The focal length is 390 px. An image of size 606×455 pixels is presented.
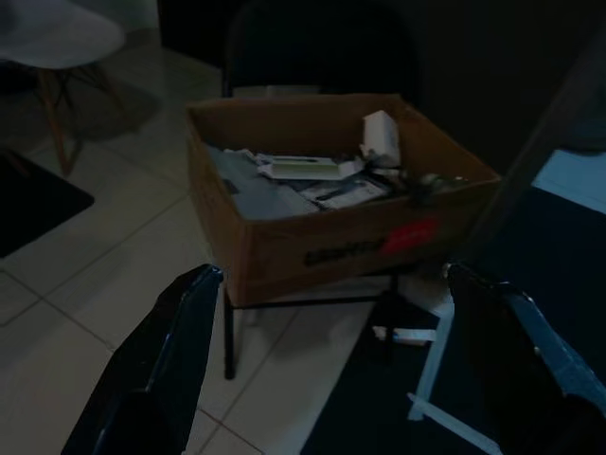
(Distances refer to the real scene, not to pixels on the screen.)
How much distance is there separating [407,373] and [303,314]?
0.960ft

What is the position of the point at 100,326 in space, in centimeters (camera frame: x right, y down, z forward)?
(-48.5, 23.6, 90.7)

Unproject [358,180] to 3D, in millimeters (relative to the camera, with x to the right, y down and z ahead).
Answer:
(90, -80, 680)

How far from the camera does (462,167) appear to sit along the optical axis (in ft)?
2.244

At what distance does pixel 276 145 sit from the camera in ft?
2.377

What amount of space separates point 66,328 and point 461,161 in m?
0.923

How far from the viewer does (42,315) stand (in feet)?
2.971

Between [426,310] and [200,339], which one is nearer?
[200,339]

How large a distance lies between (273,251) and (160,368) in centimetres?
42.3

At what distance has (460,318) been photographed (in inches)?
3.78

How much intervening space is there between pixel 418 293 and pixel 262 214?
0.699m

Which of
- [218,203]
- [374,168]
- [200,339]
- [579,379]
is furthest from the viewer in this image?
[374,168]

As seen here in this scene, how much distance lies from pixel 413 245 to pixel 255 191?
0.270 m

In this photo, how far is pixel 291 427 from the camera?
0.811 metres

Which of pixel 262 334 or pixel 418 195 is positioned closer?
pixel 418 195

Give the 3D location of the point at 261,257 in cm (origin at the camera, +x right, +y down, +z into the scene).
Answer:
(-5.7, 3.9, 48.9)

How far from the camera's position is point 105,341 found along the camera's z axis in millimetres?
882

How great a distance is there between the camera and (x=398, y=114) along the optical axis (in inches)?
31.08

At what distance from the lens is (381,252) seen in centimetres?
60.2

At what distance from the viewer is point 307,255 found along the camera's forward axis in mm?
527

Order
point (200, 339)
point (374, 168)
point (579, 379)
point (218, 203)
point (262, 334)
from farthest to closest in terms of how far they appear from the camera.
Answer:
1. point (262, 334)
2. point (374, 168)
3. point (218, 203)
4. point (200, 339)
5. point (579, 379)

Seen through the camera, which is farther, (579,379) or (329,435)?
(329,435)

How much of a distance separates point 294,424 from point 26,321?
65.3 centimetres
